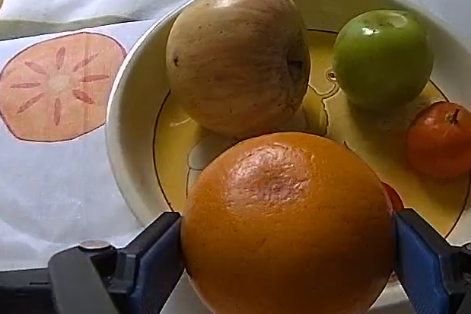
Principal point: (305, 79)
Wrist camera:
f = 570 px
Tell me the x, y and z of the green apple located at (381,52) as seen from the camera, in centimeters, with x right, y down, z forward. (4.5, -2.1, 27.7)
